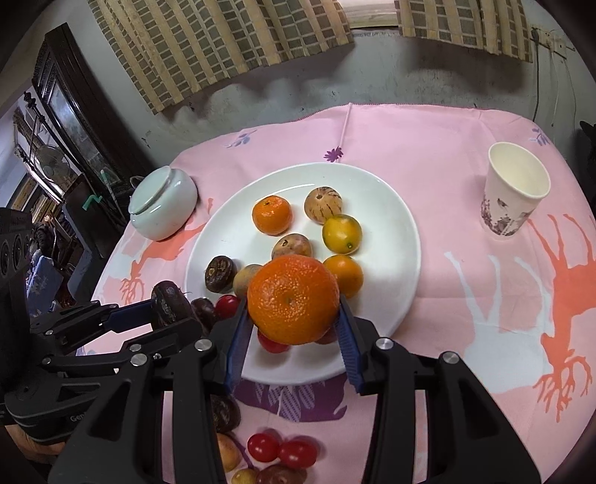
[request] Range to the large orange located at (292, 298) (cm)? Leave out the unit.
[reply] 10.0
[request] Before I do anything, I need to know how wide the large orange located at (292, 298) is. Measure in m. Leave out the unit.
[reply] 0.044
